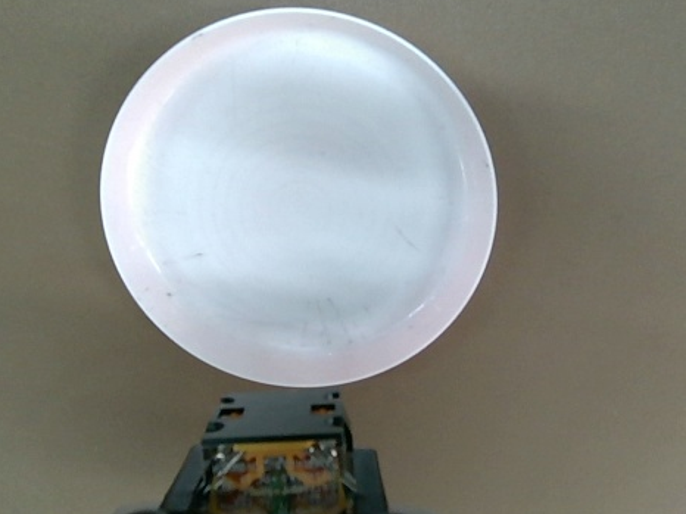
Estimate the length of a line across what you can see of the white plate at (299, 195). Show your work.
Actual span ≈ 18.4 cm
Edge pixels: (102, 198), (495, 198)
Span in pixels = 495 - 102 = 393 px
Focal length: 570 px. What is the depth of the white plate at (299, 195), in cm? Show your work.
Distance from the camera = focal length * actual span / span in pixels = 570 * 18.4 / 393 = 26.7 cm
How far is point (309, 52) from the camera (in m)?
0.248
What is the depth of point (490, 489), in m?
0.358
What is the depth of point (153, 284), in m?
0.294
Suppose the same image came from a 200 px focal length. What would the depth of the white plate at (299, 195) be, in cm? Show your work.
Distance from the camera = focal length * actual span / span in pixels = 200 * 18.4 / 393 = 9.4 cm
